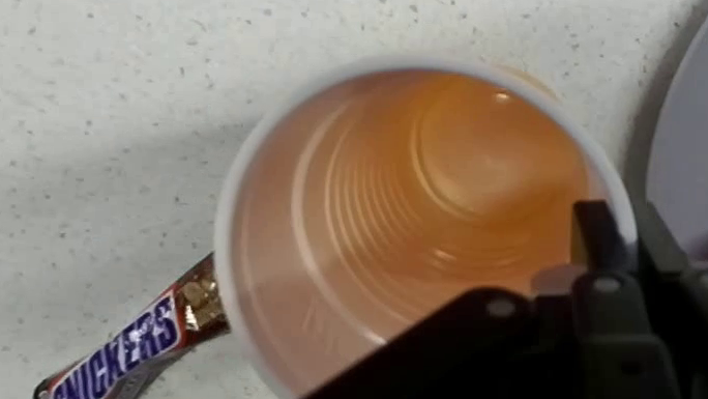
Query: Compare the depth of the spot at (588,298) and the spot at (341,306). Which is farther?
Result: The spot at (341,306).
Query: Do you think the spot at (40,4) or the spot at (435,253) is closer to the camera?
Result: The spot at (435,253).
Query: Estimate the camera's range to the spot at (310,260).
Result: Approx. 8.2 inches.
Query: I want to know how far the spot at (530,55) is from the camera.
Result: Approx. 11.5 inches.
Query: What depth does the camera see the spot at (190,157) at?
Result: Approx. 12.7 inches.
